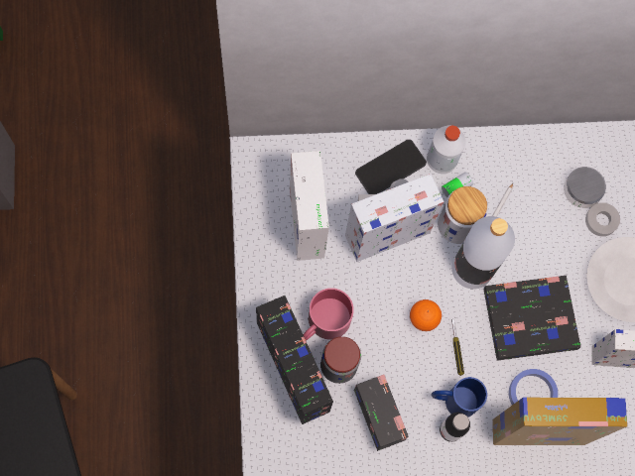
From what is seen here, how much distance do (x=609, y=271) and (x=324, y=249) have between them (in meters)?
0.609

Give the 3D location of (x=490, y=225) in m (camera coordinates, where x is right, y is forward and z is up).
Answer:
(0.323, 2.175, 0.023)

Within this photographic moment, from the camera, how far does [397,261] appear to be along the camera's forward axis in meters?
2.455

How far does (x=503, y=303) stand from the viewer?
94.79 inches

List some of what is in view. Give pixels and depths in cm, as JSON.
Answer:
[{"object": "bottle", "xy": [483, 252], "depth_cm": 221.3}]

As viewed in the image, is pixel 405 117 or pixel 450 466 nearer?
pixel 450 466

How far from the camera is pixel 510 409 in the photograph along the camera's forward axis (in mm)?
2184

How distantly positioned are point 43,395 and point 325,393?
88.7 centimetres

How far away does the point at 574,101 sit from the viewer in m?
2.916

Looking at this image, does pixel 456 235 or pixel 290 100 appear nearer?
pixel 456 235

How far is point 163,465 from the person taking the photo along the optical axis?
3205 mm

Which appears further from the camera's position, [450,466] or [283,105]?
[283,105]

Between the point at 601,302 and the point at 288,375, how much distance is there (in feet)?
2.268

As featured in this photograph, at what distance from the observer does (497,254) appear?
221.1 cm

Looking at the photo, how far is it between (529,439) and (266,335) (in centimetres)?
55.1

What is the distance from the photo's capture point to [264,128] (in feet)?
9.742

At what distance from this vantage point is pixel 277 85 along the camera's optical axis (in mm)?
2717

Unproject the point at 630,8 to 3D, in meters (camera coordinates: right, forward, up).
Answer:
(0.655, 2.438, 0.481)
